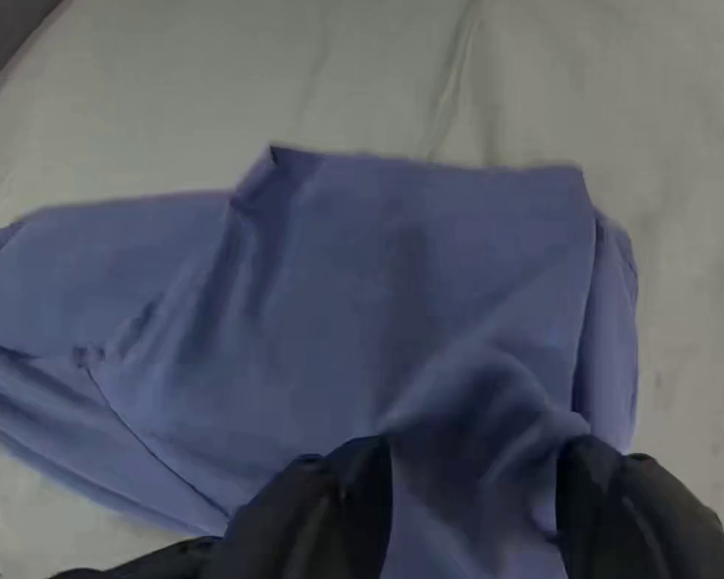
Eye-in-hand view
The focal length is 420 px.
The surface at (681,115) appears at a camera distance of 179 mm.
Comparing how far the surface at (613,330) and the surface at (318,333) are from the camera, the nearer is the surface at (613,330).
The estimated depth of the surface at (235,304) from the camera is 227 mm.
The camera is separated from the surface at (243,166) by 243 mm.
